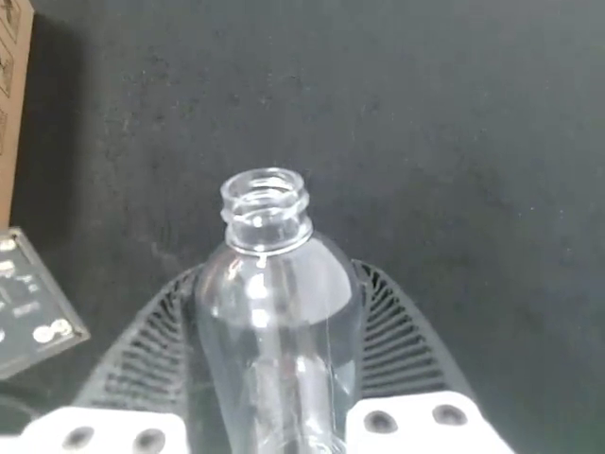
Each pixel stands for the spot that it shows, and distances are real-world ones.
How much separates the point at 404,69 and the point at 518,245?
0.12 m

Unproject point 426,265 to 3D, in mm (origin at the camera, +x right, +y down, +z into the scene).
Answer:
(70, 23, 232)

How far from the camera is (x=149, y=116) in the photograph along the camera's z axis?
24.0 cm

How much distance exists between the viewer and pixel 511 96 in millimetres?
271

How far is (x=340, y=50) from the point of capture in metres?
0.27

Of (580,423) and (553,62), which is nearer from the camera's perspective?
(580,423)

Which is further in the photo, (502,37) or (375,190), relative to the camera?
(502,37)

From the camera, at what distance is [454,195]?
24.6 centimetres

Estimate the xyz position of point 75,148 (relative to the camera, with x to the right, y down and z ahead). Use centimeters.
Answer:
(-11.8, -3.9, 22.9)

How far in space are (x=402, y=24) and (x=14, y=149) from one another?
235mm

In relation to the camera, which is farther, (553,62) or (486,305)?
(553,62)

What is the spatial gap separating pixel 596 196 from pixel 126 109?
0.914ft

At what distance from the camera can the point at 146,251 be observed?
218 mm

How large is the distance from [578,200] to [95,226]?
27.1 centimetres

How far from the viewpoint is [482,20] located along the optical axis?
28.7cm

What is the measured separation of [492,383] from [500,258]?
0.07 m

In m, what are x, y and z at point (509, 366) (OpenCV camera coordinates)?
(0.109, 0.074, 0.222)

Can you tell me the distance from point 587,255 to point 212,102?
0.759 ft

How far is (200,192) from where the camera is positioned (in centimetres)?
23.0

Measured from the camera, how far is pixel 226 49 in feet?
0.85

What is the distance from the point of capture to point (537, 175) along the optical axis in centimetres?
25.6
